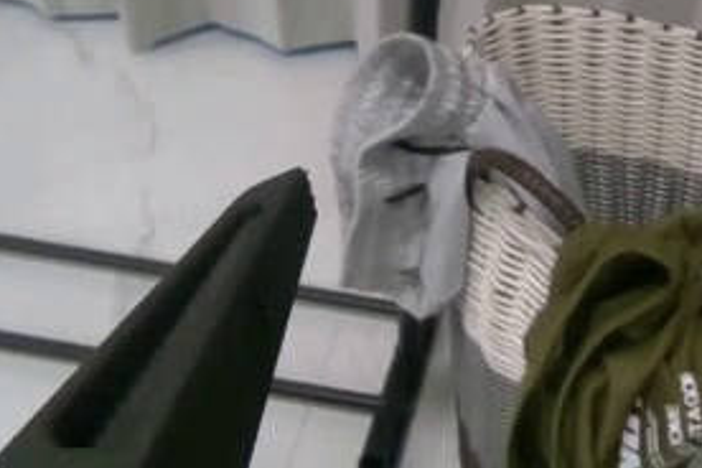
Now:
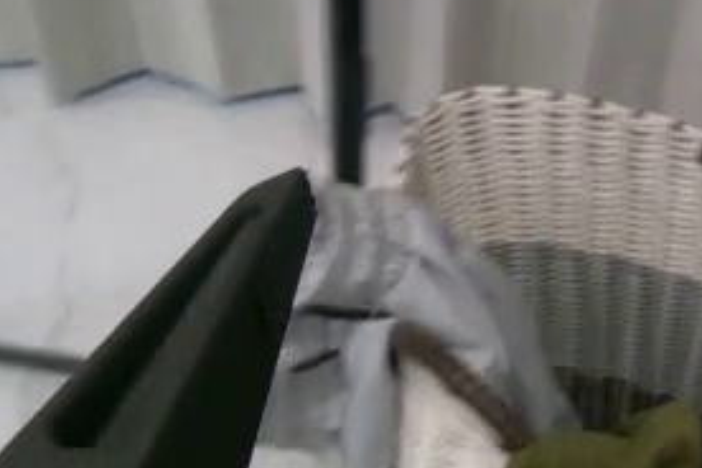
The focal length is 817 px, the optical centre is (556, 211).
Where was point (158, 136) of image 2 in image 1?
[226, 83]
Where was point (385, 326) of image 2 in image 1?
[464, 157]
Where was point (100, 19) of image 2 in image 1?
out of view
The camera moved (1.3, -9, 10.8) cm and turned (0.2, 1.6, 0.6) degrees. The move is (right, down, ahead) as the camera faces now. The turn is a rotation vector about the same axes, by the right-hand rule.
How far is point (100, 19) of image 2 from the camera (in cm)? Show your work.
Same point in image 1: out of view, so can't triangulate
Depth by eye ≈ 123.1 cm
